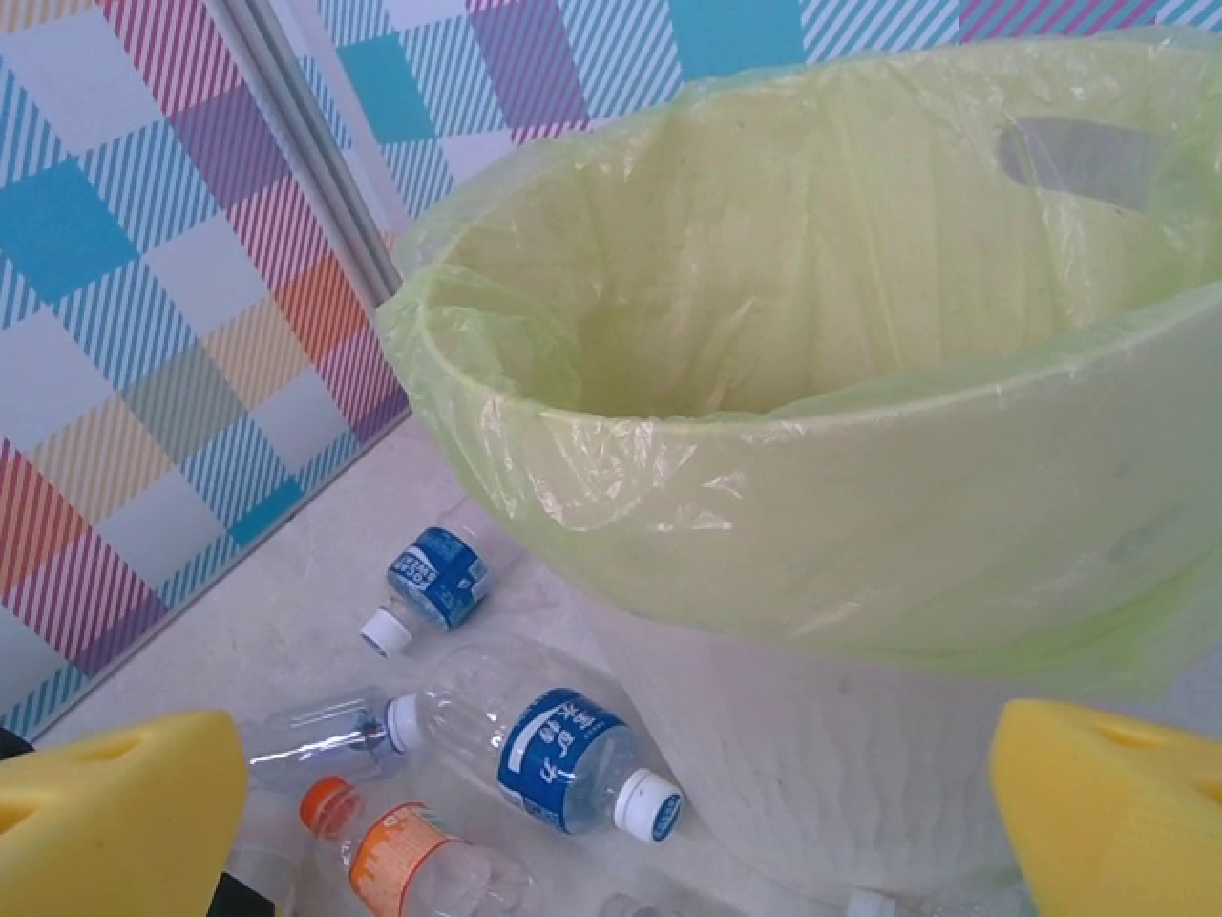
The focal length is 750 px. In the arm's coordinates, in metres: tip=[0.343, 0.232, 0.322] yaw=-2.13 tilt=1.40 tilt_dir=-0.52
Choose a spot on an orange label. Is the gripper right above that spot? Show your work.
Orange label: at (405, 835)
Going straight down, the gripper lands: below the picture
Gap right in the picture ~ -0.170 m
Gap up in the picture ~ 0.133 m
Picture right, in the arm's axes = (cos(yaw), sin(yaw)) = (cos(-2.13), sin(-2.13)) = (-0.531, -0.848)
Picture up, in the arm's axes = (-sin(yaw), cos(yaw)) = (0.848, -0.531)
Move = gap right * picture right + gap up * picture up = -0.170 * (-0.531, -0.848) + 0.133 * (0.848, -0.531) = (0.203, 0.074) m
Target = tip + move = (0.343, 0.232) + (0.203, 0.074) = (0.546, 0.306) m
Length of the move = sqrt(0.203**2 + 0.074**2) = 0.216 m
Lined up (within 0.02 m)? 0.216 >= 0.02, so no
